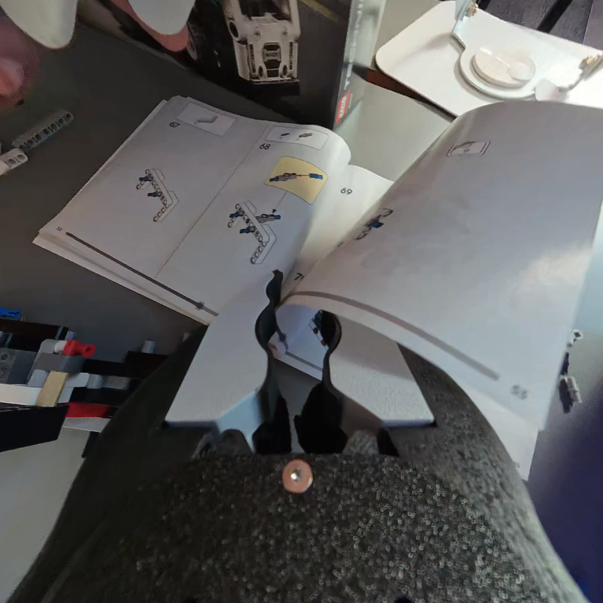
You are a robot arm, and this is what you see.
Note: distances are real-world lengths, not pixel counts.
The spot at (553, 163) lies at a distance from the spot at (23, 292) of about 32.1 cm.
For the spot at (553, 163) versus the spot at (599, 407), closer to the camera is the spot at (553, 163).
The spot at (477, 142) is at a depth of 12.4 cm.
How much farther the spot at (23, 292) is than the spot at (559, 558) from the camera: 3.8 cm.
